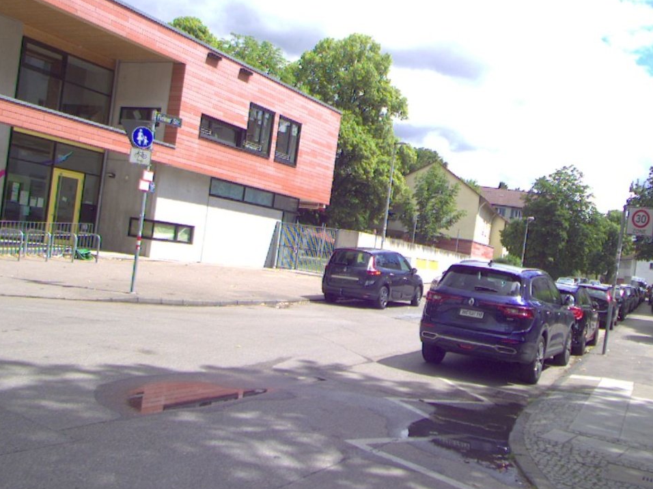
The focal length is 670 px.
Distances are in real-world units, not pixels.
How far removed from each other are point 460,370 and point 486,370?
60 cm

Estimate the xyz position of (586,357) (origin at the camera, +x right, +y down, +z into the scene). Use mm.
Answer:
(5385, 2246, 13432)

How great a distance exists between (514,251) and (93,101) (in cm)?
5089

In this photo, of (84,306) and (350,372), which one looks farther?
(84,306)

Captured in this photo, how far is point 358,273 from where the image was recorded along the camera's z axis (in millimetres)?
18212

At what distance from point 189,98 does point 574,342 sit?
16.7 m

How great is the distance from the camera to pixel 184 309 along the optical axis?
13.4m

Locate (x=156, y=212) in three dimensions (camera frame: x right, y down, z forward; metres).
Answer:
(-5.92, -1.06, 24.54)

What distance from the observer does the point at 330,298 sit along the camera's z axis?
63.2 feet

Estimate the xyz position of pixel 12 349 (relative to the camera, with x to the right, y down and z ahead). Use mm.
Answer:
(-3458, 1137, 7825)

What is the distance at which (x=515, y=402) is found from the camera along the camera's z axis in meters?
8.32

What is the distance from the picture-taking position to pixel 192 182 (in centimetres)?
2584

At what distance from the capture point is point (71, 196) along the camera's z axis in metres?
27.0

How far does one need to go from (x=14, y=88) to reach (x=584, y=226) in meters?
55.3

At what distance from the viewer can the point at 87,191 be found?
1045 inches

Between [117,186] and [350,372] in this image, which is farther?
[117,186]

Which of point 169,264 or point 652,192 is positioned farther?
point 652,192

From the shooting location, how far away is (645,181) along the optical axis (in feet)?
227

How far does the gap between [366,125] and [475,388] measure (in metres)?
51.5

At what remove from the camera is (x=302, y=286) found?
2181 cm

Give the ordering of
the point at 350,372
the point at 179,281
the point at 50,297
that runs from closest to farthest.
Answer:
the point at 350,372 → the point at 50,297 → the point at 179,281

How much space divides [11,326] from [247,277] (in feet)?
42.6

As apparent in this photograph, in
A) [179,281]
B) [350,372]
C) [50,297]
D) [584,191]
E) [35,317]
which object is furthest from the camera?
[584,191]
